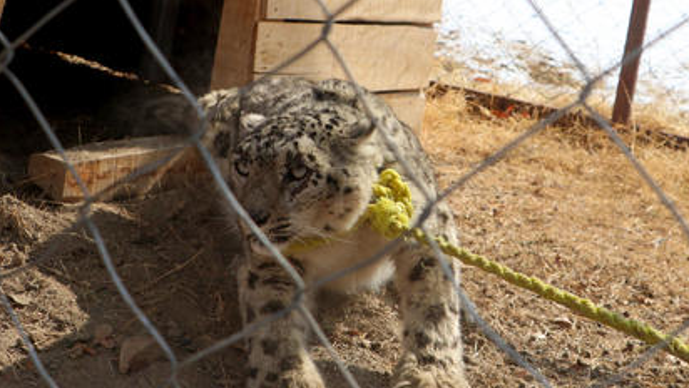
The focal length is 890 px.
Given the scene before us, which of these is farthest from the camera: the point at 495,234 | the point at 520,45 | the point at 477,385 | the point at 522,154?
the point at 520,45

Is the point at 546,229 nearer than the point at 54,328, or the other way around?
the point at 54,328

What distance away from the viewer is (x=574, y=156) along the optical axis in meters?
5.42

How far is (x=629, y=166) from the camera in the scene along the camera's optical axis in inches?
209

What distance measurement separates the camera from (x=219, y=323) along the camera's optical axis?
327 centimetres

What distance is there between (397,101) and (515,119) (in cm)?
165

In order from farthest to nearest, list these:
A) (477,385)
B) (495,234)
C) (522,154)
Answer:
(522,154) → (495,234) → (477,385)

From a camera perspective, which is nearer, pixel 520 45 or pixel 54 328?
pixel 54 328

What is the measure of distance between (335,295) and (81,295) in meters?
0.94

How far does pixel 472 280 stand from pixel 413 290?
0.67 meters

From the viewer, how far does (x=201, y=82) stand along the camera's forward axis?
5565 millimetres

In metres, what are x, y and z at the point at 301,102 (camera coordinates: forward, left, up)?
(3.18, 0.15, 0.33)

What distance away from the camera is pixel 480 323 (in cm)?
128

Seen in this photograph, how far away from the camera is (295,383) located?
2.74m

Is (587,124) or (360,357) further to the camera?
(587,124)

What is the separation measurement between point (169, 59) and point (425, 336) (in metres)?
3.60

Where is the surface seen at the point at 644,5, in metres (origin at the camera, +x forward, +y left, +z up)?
(5.63, -1.95, 1.22)

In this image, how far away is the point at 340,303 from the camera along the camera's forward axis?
3477 mm

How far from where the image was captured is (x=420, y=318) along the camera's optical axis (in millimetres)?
2975

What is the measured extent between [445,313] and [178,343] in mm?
918

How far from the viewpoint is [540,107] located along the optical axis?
616cm

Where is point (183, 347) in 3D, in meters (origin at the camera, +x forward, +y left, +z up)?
(3.08, 0.55, -0.52)

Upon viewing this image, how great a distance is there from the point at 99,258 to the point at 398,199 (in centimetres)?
118
